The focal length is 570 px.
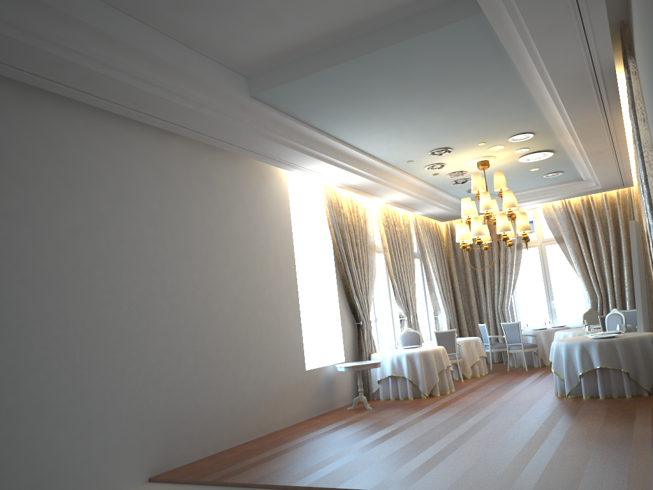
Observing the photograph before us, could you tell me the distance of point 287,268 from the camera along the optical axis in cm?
931

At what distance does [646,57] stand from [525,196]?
33.2 ft

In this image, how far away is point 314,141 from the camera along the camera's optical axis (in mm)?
8621

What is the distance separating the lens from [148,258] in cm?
674

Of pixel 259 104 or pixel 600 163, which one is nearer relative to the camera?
pixel 259 104

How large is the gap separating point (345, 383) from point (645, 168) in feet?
20.2

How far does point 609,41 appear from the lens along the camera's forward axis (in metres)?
5.90

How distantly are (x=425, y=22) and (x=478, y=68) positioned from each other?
129cm

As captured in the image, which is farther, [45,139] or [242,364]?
[242,364]

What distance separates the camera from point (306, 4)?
552 centimetres

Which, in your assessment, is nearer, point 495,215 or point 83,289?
point 83,289

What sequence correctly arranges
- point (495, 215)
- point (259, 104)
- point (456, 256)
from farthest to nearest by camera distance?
point (456, 256) > point (495, 215) > point (259, 104)

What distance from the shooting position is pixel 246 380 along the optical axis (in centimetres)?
795

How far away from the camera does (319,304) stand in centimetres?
1085

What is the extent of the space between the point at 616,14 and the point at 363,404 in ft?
23.4

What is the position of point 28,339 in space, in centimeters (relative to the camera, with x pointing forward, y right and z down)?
(530, -279, 88)

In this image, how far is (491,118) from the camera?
8.69 meters

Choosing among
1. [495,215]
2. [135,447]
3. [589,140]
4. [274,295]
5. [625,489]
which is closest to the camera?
[625,489]

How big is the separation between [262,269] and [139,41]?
4094mm

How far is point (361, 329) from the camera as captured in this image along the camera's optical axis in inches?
433

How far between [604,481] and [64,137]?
6.02 m

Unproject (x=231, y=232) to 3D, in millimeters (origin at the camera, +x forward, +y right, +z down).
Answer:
(8204, -1374, -180)

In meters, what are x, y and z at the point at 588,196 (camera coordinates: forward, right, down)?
(14.56, 6.75, -1.24)
